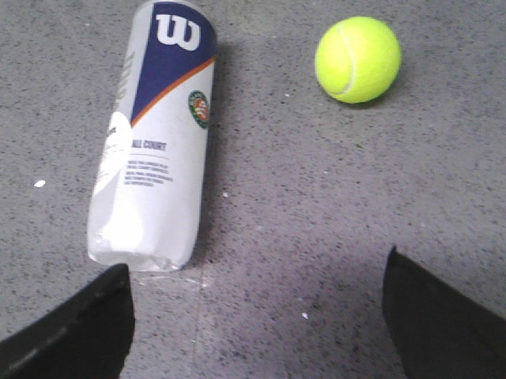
The tennis ball should sit in the middle of the final image. Adding canvas is not allowed, only trimming: which side, right or left? left
To get the tennis ball more centred, should the arm rotate the camera a bit left? no
